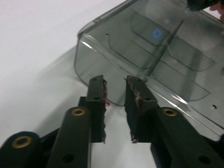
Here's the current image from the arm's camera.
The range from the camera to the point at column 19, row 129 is 4 inches.
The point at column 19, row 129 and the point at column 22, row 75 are 2 inches apart.
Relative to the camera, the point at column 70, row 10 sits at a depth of 8 inches.
